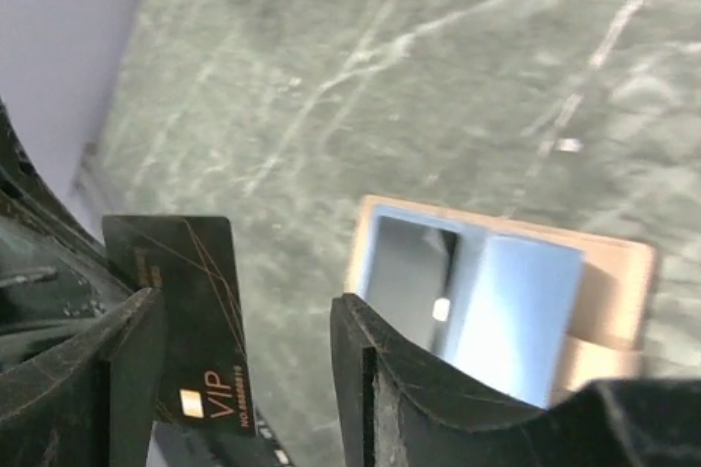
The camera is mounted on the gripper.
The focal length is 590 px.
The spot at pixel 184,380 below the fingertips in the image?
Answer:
Yes.
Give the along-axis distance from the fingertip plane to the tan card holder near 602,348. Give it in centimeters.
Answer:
Depth-wise, along the approach, the tan card holder near 602,348 lies in front of the fingers by 2.9 centimeters.
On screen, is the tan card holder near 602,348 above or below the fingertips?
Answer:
In the image, the tan card holder near 602,348 is below the fingertips.
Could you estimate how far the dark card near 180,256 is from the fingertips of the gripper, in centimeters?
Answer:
The dark card near 180,256 is located 6.2 centimeters from the end effector's fingertips.
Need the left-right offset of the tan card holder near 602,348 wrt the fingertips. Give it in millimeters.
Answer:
Measured left/right from the fingertips, the tan card holder near 602,348 sits 133 millimeters right.
